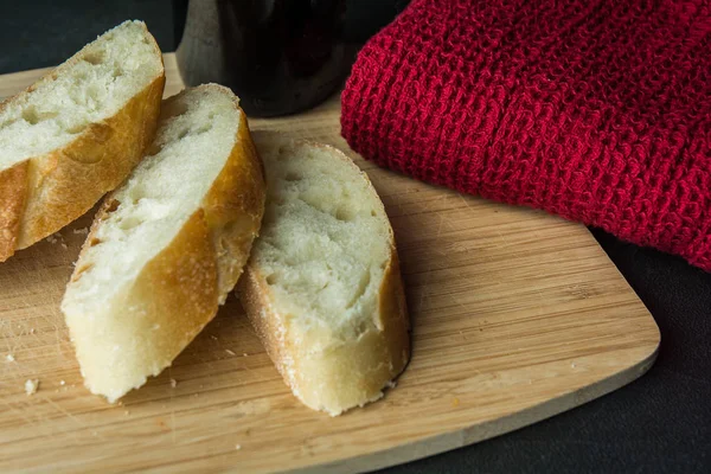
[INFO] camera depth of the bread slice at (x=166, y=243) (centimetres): 34.5
